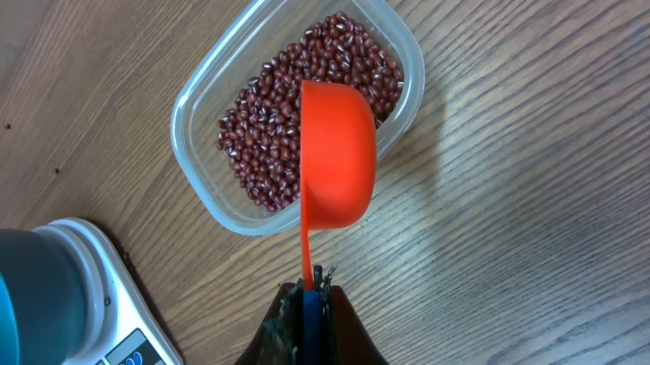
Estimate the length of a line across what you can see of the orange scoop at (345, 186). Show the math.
True span ≈ 2.7 cm
Endpoints: (301, 186), (373, 186)
Span in pixels = 373 − 301 = 72 px
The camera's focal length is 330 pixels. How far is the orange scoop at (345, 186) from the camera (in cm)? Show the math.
Distance = focal length × true span / span in pixels = 330 × 2.7 / 72 = 12.4 cm
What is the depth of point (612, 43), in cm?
18.9
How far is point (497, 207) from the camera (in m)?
0.21
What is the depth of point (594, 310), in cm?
19.8
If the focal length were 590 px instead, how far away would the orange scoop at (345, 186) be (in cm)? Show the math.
Distance = focal length × true span / span in pixels = 590 × 2.7 / 72 = 22.1 cm
